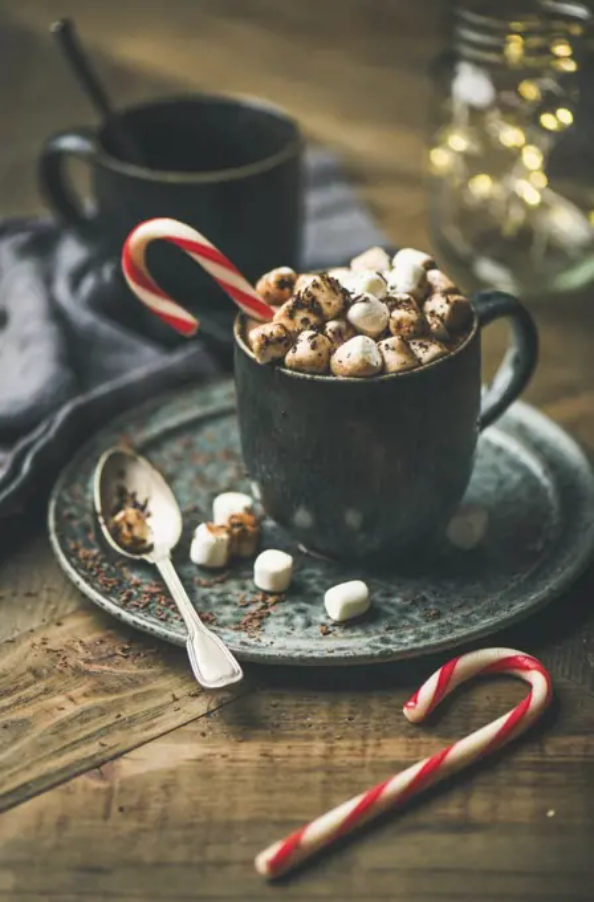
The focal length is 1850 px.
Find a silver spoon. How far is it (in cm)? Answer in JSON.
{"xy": [159, 552], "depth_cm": 67.7}
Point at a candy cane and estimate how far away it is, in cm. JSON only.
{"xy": [428, 766], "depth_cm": 58.8}
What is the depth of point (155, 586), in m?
0.662
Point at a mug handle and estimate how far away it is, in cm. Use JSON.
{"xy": [513, 354], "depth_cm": 68.8}
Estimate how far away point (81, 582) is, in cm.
65.7
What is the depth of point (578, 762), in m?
0.598
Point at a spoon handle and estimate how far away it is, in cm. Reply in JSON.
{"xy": [200, 637], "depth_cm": 62.6}
